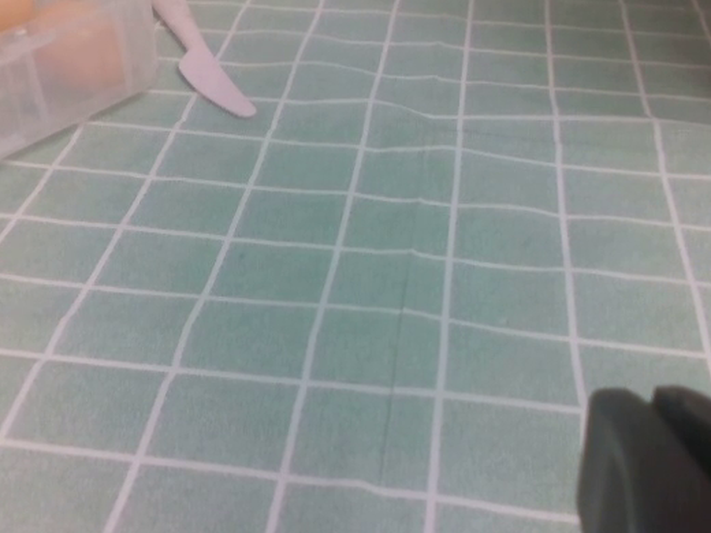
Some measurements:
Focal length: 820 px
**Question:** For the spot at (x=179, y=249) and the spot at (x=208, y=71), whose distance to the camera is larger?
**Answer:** the spot at (x=208, y=71)

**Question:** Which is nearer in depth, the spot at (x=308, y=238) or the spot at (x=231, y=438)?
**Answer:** The spot at (x=231, y=438) is closer.

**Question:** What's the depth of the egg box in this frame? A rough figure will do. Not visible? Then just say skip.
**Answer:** Close to 381 mm.

